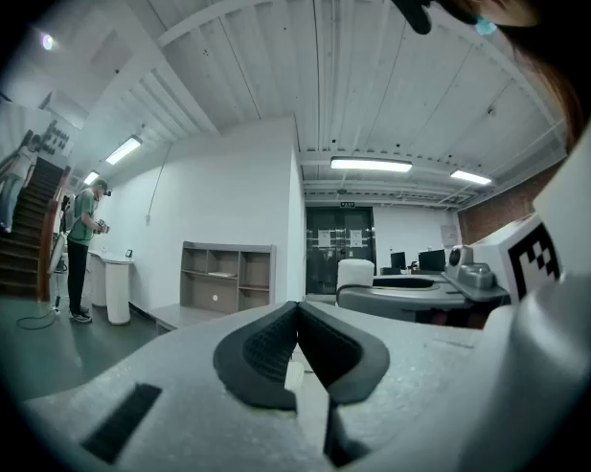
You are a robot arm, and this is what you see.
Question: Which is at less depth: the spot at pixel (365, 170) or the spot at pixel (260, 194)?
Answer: The spot at pixel (260, 194).

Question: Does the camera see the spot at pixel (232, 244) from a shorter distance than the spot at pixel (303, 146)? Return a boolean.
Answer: True

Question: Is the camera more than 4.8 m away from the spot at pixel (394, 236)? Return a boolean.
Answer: False

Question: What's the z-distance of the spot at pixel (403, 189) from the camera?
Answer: 2.72 m.

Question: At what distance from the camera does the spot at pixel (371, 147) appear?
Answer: 1.93 m.

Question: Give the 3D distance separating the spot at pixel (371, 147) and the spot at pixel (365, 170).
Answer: 0.67 m.

